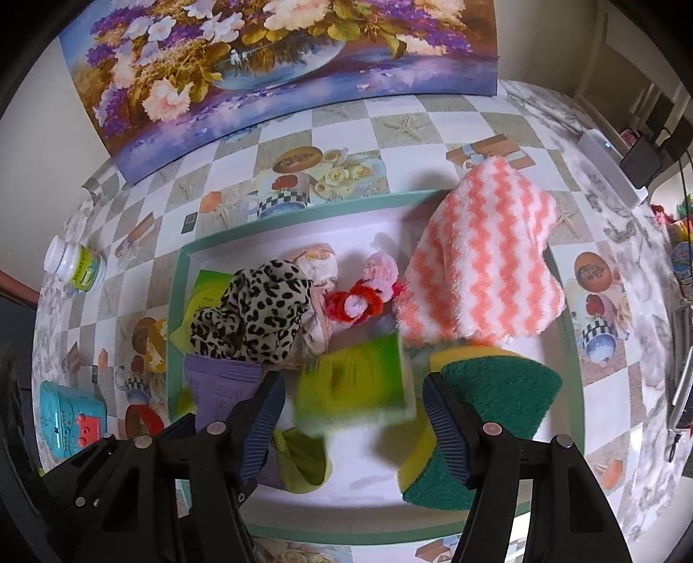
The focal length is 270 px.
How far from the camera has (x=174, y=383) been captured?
0.554 feet

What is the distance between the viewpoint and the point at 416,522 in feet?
0.434

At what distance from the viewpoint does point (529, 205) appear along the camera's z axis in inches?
5.08

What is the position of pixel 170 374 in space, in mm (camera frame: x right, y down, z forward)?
(-140, 54, 166)

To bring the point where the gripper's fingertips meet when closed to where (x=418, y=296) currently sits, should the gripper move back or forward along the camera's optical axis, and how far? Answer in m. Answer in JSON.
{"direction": "forward", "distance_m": 0.031}

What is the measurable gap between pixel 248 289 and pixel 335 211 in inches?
3.44

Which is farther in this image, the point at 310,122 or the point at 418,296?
the point at 310,122

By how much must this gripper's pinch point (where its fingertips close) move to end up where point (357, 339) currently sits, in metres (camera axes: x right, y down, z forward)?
(0.003, -0.014, 0.048)

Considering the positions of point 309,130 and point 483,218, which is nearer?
point 483,218

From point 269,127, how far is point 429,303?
28.9 centimetres

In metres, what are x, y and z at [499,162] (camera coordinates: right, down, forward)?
(0.099, -0.096, 0.139)

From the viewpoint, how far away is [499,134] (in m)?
0.214

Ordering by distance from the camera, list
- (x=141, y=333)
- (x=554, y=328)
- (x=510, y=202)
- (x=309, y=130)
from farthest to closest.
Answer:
1. (x=309, y=130)
2. (x=141, y=333)
3. (x=554, y=328)
4. (x=510, y=202)

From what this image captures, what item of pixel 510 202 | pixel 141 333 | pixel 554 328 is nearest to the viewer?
pixel 510 202

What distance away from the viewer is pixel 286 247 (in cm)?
20.7

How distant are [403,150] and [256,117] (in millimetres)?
202

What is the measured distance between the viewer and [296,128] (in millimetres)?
256

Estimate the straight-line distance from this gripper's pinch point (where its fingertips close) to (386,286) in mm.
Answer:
56

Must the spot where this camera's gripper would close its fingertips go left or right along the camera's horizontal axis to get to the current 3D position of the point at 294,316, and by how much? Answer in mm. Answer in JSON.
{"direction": "left", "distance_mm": 32}

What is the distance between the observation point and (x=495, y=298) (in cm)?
12.6

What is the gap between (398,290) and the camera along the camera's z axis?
16.3 centimetres

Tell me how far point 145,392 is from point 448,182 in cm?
35.2

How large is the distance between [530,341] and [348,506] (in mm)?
174

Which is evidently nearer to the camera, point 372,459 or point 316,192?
point 372,459

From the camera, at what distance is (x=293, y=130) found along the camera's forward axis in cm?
25.6

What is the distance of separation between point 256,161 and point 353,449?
29.0 cm

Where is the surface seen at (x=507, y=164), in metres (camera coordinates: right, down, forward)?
(0.106, -0.096, 0.140)
